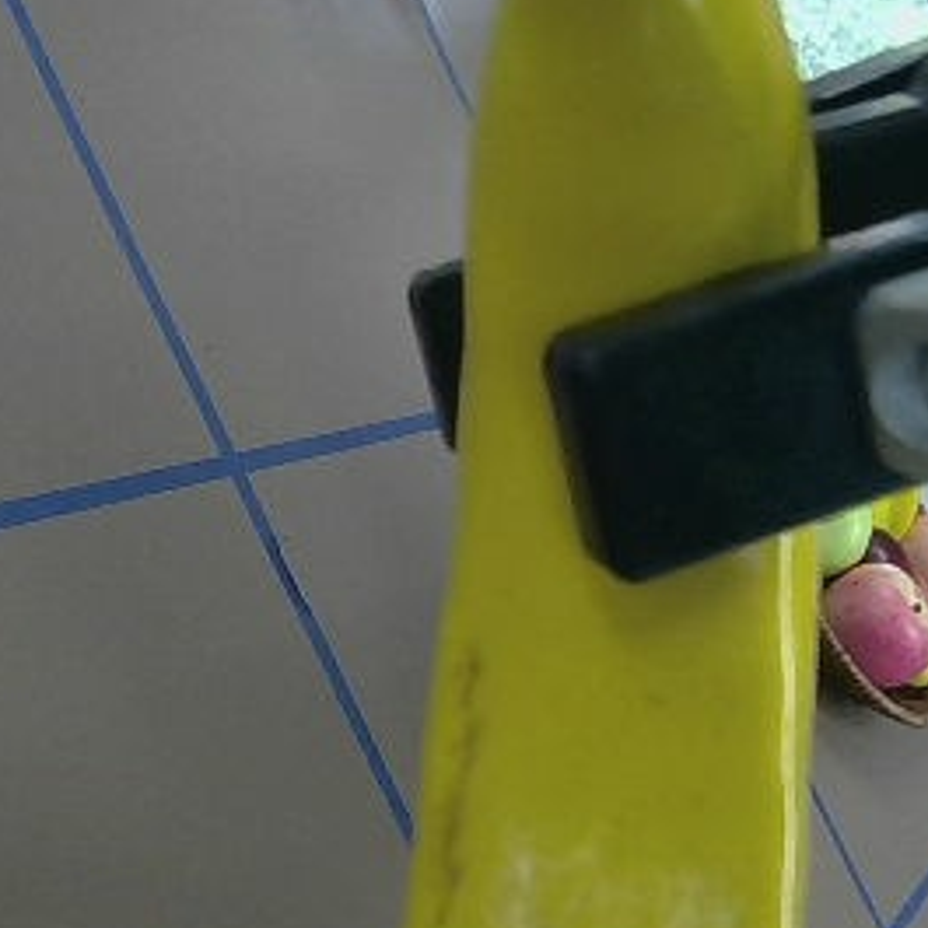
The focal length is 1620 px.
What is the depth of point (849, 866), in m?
1.033
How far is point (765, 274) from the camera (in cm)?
13.8
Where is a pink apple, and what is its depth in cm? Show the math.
Location: (887, 628)
Endpoints: (856, 568), (914, 684)
Span in pixels = sqrt((914 - 856)^2 + (684 - 568)^2) = 130 px
Actual span ≈ 8.9 cm
Distance = focal length * actual span / span in pixels = 1620 * 8.9 / 130 = 110.9 cm
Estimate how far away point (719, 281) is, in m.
0.142
